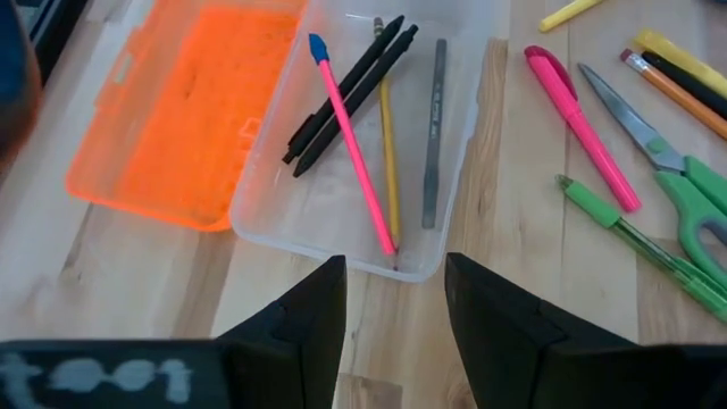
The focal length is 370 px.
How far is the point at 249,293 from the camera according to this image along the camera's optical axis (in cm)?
25.0

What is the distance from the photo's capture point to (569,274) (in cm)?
22.9

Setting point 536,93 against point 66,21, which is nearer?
point 536,93

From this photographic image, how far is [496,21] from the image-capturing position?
0.29 metres

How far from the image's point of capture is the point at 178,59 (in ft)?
1.04

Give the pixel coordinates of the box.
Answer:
(454, 170)

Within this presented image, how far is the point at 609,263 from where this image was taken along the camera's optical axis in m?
0.23

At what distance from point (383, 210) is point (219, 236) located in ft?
0.39

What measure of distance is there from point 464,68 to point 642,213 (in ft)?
0.51

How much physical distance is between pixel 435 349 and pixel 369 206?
0.10 m

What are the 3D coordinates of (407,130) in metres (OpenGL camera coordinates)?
(0.030, 0.057, -0.269)

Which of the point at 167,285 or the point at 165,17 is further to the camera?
the point at 165,17

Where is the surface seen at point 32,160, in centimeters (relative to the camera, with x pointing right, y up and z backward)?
(-28.2, 4.1, -30.8)

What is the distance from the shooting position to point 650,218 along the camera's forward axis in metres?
0.23

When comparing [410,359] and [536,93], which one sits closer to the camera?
[410,359]

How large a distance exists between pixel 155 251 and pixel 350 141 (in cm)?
16.4

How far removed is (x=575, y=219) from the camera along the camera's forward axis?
0.782 ft

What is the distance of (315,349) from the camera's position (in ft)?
0.21
